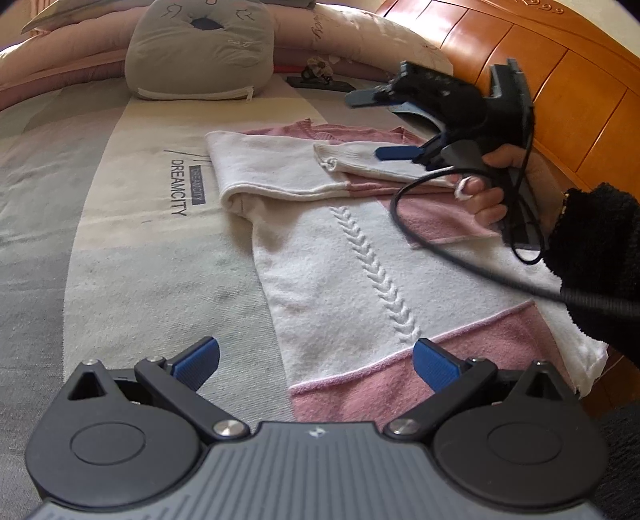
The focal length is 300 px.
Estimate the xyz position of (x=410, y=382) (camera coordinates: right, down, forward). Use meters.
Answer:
(0.066, 0.078, 0.191)

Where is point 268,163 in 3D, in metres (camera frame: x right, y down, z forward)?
(-0.054, -0.121, 0.316)

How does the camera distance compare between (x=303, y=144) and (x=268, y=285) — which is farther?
(x=303, y=144)

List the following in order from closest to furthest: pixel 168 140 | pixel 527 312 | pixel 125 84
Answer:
pixel 527 312
pixel 168 140
pixel 125 84

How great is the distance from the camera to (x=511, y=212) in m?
0.205

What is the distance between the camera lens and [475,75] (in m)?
0.836

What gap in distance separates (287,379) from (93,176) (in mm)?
306

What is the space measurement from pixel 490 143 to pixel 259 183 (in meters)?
0.212

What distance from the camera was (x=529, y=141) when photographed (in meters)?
0.186

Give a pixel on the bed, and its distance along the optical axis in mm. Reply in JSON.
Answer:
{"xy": [120, 240], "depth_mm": 214}

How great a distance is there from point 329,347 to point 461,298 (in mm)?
141

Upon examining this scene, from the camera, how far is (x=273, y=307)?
207 mm

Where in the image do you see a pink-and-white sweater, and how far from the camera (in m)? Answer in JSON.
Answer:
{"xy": [360, 256], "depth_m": 0.260}

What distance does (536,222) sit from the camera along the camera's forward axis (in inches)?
7.68

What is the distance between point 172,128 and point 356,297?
0.346 metres

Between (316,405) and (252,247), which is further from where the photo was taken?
(252,247)

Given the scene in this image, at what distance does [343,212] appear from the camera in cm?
29.6

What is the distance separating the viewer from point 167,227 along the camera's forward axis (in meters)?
0.237

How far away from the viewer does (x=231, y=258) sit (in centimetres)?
23.3
